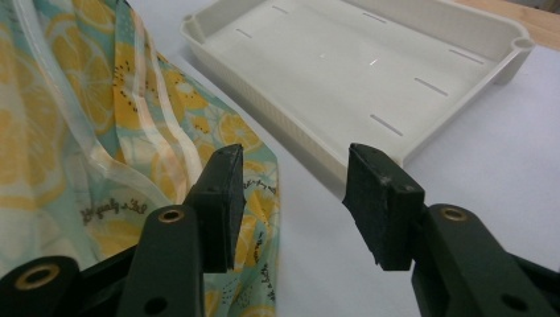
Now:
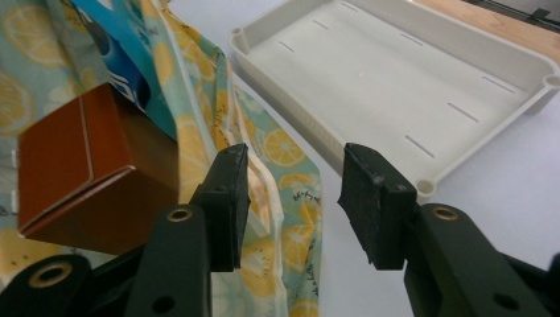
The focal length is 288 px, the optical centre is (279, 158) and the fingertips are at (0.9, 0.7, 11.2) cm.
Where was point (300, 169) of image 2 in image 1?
[254, 157]
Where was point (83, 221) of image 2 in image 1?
out of view
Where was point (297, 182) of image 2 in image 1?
[249, 170]
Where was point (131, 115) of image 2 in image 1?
out of view
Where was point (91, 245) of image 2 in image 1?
out of view
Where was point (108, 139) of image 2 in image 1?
out of view
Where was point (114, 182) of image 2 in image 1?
out of view
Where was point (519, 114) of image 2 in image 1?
[486, 83]
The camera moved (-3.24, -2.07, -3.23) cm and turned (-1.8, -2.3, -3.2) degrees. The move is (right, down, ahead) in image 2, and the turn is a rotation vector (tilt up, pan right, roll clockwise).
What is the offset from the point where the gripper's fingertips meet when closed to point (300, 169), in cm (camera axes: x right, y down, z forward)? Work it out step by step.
Same point in image 1: (254, 157)
Lens distortion: small
Without the rotation = (254, 157) rotated by (1.8, 2.3, 3.2) degrees = (266, 147)
Parallax in x = 266 - 300 = -34 px
Pixels from centre = 266 - 279 = -13 px
Depth = (focal length * move right - pixels from centre * move ahead) / parallax = (288 * (-3.24) - (-13) * (-3.23)) / (-34) = (-933.12 - 41.99) / (-34) = -975.11 / (-34) = 28.7 cm
Right of the camera = (x - centre x) * depth / focal length = (300 - 279) * 28.7 / 288 = 2.1 cm
Down from the camera = (y - centre y) * depth / focal length = (169 - 158) * 28.7 / 288 = 1.1 cm
From the fingertips = (right, down, depth) - fingertips = (2.1, 1.1, 28.7) - (0.9, 0.7, 11.2) = (1.2, 0.4, 17.5) cm
Between the fingers? no
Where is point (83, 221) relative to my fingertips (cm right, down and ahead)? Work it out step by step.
Same point in image 1: out of view, so can't triangulate
Depth by eye: about 11.3 cm
Right of the camera = (x - centre x) * depth / focal length = (83 - 279) * 11.3 / 288 = -7.7 cm
Down from the camera = (y - centre y) * depth / focal length = (221 - 158) * 11.3 / 288 = 2.5 cm
From the fingertips = (right, down, depth) - fingertips = (-7.7, 2.5, 11.3) - (0.9, 0.7, 11.2) = (-8.6, 1.8, 0.1) cm
Between the fingers? no
